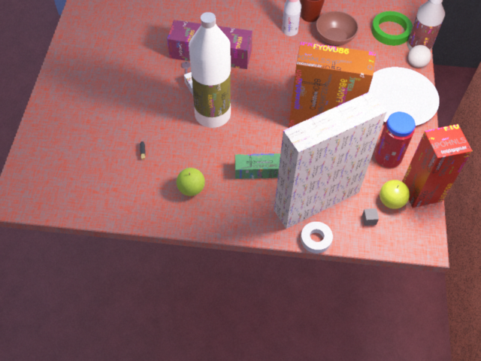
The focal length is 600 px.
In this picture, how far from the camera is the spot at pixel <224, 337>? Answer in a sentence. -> The scene depth at the spot at pixel <224, 337> is 7.0 feet.
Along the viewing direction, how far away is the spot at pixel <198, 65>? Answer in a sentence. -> As far as I can tell, the spot at pixel <198, 65> is 4.2 feet from the camera.
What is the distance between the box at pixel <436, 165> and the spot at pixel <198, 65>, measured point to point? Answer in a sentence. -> Between the box at pixel <436, 165> and the spot at pixel <198, 65>, the distance is 1.7 feet.
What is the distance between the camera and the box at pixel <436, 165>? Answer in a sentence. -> The box at pixel <436, 165> is at a depth of 3.9 feet.
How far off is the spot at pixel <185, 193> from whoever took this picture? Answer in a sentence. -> Measured from the camera, the spot at pixel <185, 193> is 4.4 feet away.
